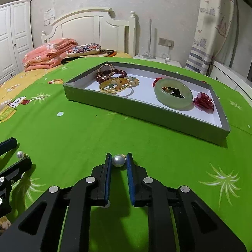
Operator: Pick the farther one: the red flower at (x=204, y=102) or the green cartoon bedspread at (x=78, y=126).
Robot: the red flower
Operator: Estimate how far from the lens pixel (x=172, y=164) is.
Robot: about 12.6 cm
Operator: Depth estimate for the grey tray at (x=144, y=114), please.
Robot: about 16.6 cm
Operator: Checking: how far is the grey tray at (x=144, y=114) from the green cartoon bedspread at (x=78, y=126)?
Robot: about 9.6 cm
